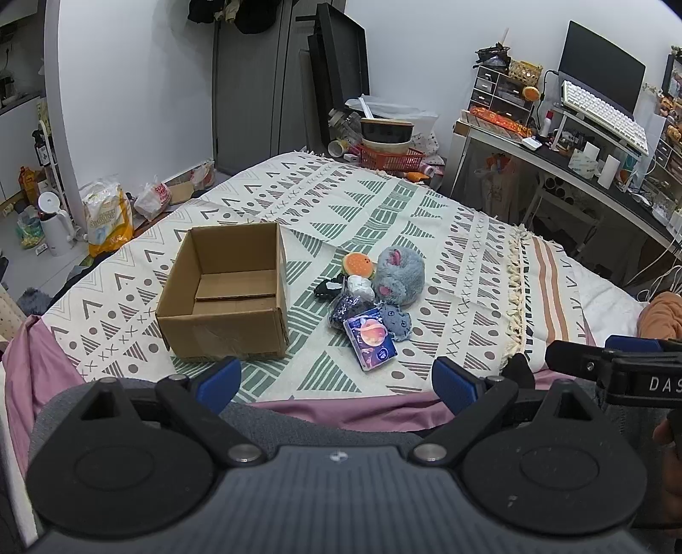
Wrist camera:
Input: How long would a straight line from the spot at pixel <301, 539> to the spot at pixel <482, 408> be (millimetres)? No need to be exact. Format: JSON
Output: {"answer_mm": 59}
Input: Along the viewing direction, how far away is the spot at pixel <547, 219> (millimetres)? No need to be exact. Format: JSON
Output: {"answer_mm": 1114}
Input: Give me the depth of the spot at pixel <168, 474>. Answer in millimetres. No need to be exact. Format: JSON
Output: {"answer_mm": 48}
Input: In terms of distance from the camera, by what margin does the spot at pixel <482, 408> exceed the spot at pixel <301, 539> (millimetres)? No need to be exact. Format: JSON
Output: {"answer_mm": 38}
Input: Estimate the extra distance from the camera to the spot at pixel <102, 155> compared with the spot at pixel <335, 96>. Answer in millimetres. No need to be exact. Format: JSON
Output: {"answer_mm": 170}
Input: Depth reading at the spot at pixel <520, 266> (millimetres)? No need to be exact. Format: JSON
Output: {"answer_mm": 636}
